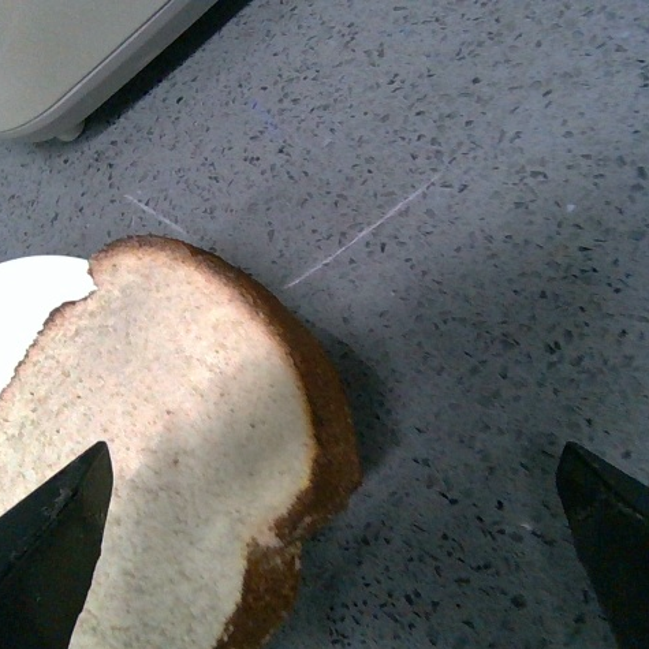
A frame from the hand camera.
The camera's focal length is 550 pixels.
Q1. You're trying to reach the bread at column 157, row 452. Move left or right?
[a] left
[b] right
A1. [a]

Q2. What's the forward offset of the bread at column 157, row 452 from the fingertips along the tool axis?
[a] 1.3 in
[b] 0.6 in
A2. [b]

